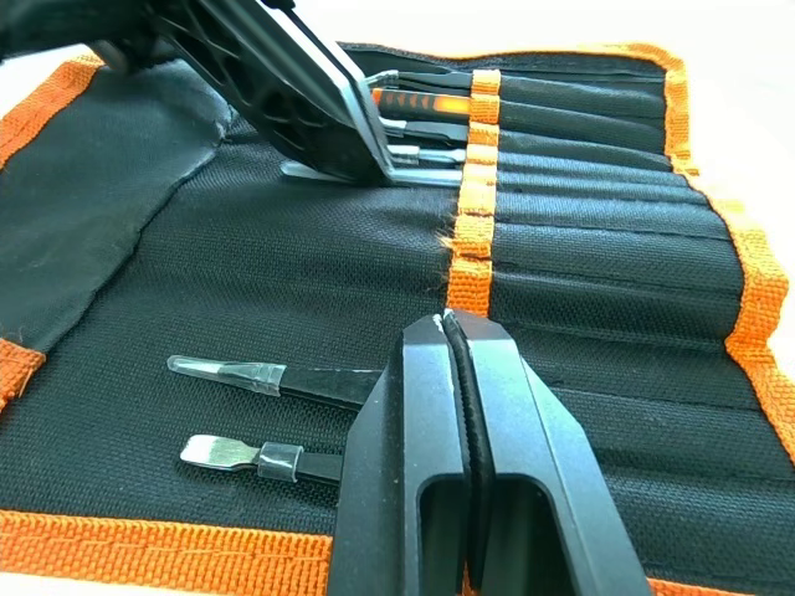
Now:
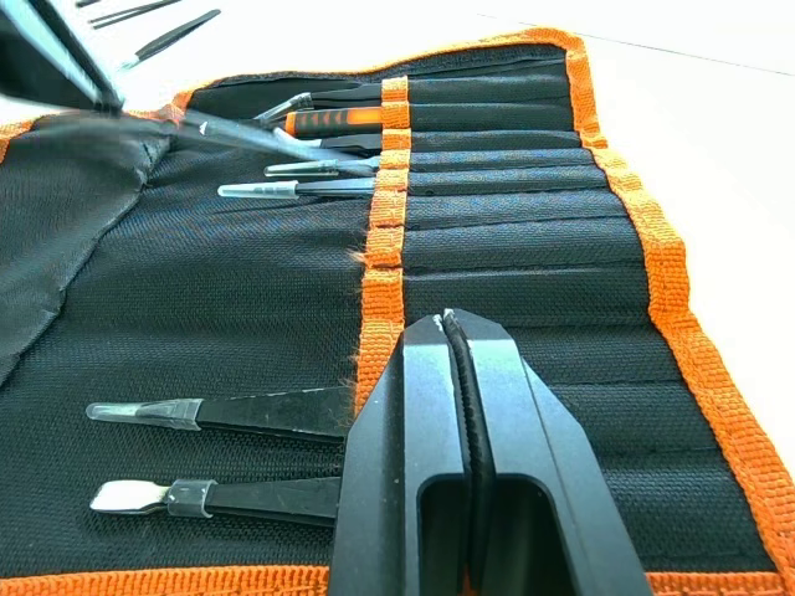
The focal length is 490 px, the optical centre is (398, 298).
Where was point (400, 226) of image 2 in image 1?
[490, 216]
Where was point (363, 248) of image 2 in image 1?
[451, 234]
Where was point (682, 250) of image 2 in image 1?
[785, 289]
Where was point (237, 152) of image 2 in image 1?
hidden
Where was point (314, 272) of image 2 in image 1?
[399, 251]
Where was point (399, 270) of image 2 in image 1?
[488, 262]
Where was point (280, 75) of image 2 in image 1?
[368, 47]
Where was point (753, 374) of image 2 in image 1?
out of view
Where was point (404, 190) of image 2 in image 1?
[493, 184]
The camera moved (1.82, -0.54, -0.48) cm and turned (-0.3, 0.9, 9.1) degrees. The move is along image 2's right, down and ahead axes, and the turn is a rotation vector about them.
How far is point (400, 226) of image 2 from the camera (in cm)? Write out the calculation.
Match in image 1: (490, 216)
Lens distortion: small
Corrected for the turn = (490, 216) rotated by (0.3, -0.9, -9.1) degrees = (468, 201)
Parallax in x = 468 - 400 = 68 px
Pixels from centre = 468 - 398 = 70 px
Depth = (focal length * move right - pixels from centre * move ahead) / parallax = (490 * 1.82 - 70 * (-0.48)) / 68 = (891.8 - (-33.6)) / 68 = 925.4 / 68 = 13.6 cm
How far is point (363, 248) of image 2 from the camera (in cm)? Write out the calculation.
Match in image 1: (451, 234)
Lens distortion: small
Corrected for the turn = (451, 234) rotated by (0.3, -0.9, -9.1) degrees = (432, 225)
Parallax in x = 432 - 363 = 69 px
Pixels from centre = 432 - 398 = 34 px
Depth = (focal length * move right - pixels from centre * move ahead) / parallax = (490 * 1.82 - 34 * (-0.48)) / 69 = (891.8 - (-16.32)) / 69 = 908.12 / 69 = 13.2 cm
